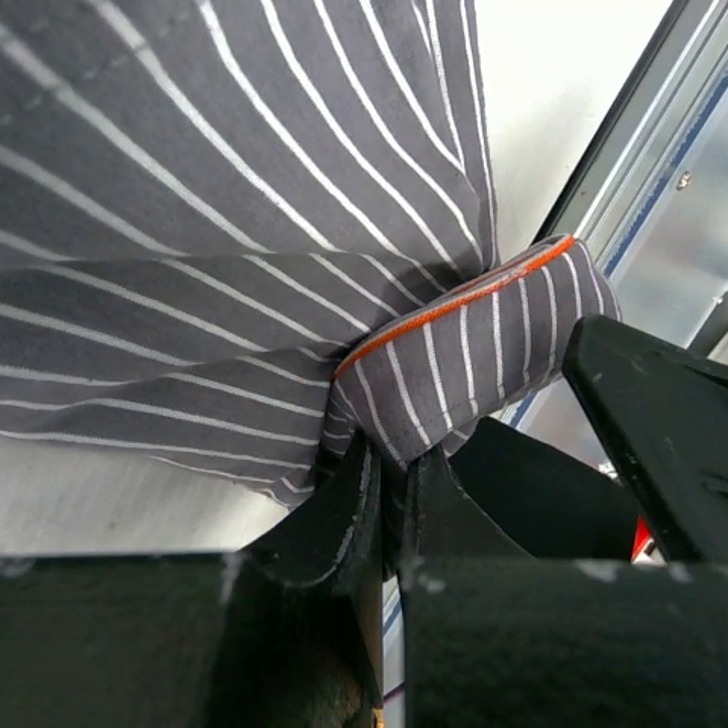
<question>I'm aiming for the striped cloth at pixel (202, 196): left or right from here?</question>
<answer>left</answer>
